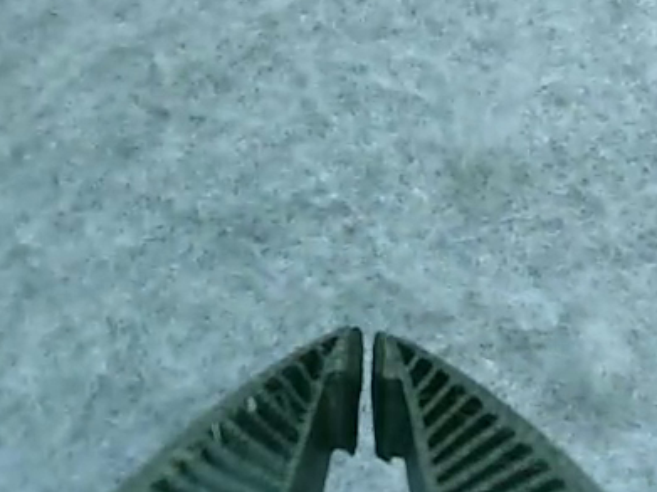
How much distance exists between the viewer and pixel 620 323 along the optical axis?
16.5 centimetres

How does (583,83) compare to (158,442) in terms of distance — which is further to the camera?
(583,83)

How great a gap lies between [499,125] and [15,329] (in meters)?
0.119

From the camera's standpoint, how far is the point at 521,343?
6.48 inches

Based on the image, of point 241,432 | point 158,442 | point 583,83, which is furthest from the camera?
point 583,83

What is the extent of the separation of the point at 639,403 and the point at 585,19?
0.332 ft

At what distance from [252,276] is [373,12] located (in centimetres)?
7.9

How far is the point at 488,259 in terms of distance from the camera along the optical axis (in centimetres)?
17.2

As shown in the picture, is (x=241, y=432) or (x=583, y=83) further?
(x=583, y=83)

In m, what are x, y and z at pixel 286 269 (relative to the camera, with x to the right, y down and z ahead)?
(-0.009, 0.005, 0.175)

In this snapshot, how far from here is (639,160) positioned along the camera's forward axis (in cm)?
17.8

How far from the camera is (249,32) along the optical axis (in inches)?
7.84

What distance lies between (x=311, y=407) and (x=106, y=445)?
0.076 metres

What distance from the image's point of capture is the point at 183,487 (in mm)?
87

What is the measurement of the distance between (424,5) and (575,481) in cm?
14.5

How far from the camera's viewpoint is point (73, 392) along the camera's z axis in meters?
0.169

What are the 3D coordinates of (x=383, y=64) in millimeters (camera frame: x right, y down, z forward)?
(14, -47, 193)

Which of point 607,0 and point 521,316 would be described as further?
point 607,0

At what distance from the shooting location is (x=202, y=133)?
0.618 ft

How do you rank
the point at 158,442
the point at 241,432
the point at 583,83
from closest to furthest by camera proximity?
the point at 241,432, the point at 158,442, the point at 583,83

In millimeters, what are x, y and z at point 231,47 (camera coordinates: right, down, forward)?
(-25, -51, 198)

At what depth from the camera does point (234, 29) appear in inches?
7.87

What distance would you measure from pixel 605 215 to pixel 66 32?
0.144 metres
